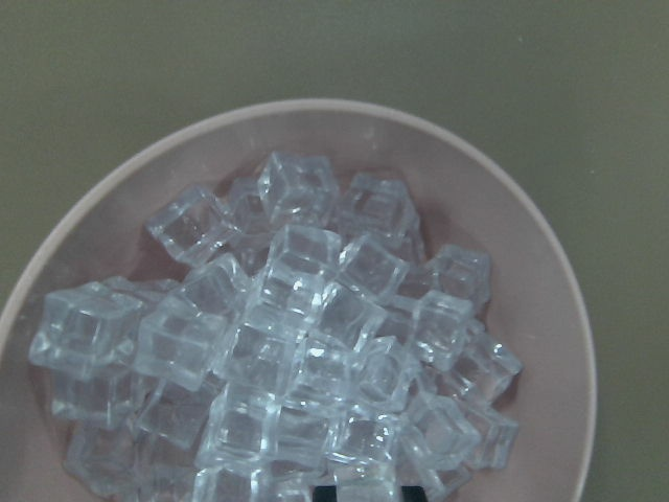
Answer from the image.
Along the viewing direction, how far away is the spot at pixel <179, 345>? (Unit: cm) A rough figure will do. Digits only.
16

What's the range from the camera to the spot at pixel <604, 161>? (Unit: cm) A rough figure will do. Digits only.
31

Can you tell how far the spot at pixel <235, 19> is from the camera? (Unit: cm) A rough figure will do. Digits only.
24

